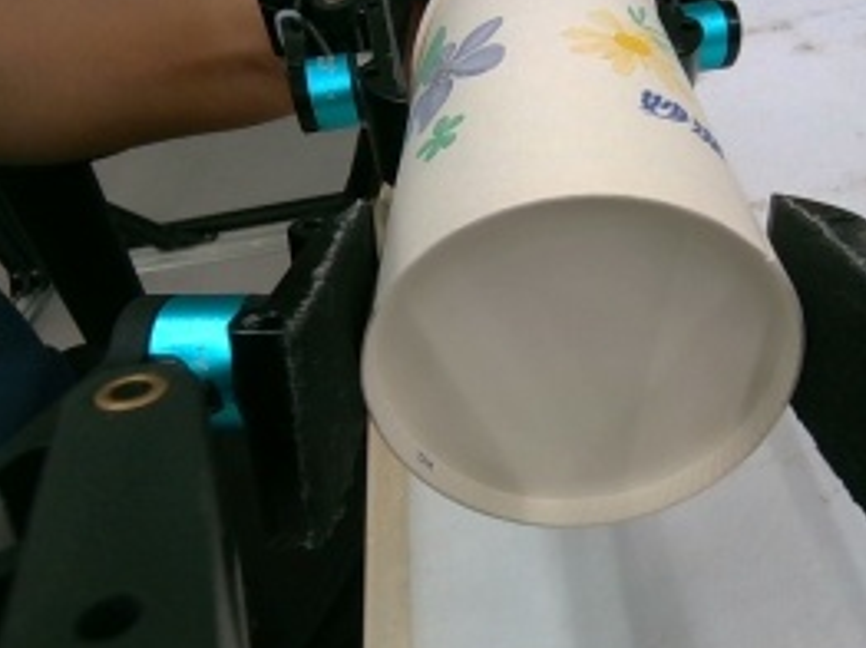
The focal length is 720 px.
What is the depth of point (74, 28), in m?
0.32
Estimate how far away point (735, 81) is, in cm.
40.1
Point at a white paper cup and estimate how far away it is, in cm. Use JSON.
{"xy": [586, 332], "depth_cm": 7.7}
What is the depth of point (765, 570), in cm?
19.0
